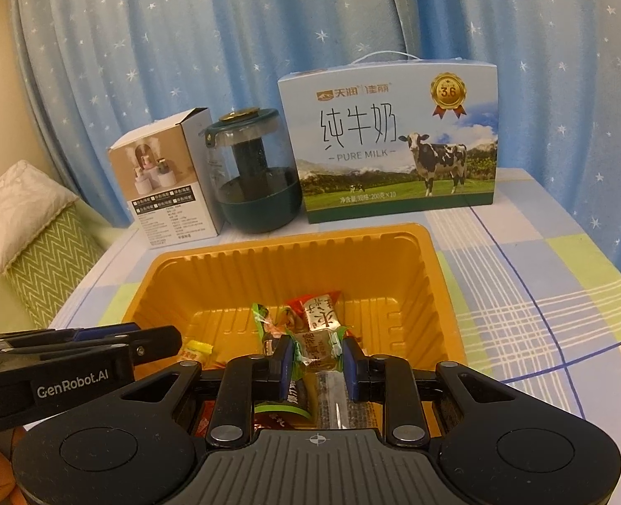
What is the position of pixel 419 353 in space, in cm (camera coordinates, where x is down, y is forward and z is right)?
(7.5, 21.2, 8.1)

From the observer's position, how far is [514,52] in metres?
0.39

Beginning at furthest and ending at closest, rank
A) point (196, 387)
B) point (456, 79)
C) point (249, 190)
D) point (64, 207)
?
1. point (64, 207)
2. point (249, 190)
3. point (456, 79)
4. point (196, 387)

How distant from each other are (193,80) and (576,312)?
2.849 feet

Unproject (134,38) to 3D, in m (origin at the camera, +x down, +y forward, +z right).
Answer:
(-0.609, 0.613, -0.494)

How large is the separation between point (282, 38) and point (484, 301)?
24.56 inches

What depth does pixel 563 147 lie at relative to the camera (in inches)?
17.21

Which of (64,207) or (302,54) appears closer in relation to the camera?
(302,54)

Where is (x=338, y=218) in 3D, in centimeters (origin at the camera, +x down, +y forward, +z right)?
(-4.7, 42.8, 3.8)

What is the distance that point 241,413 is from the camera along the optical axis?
0.06 m

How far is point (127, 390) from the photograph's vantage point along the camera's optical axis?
0.07 meters

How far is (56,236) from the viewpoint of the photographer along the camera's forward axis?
84.2 centimetres

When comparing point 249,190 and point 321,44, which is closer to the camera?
point 249,190

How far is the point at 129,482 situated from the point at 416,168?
0.41 meters

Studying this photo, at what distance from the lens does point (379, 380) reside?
9.2 cm

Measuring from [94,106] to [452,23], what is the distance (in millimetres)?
1114

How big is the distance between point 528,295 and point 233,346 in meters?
0.30

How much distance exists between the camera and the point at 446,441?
5.0cm

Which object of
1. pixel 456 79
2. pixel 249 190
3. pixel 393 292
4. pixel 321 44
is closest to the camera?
pixel 393 292

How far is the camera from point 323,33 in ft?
1.80

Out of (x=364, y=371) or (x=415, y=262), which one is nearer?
(x=364, y=371)

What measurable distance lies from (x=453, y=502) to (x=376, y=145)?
379 millimetres

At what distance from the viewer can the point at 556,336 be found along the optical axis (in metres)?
0.21
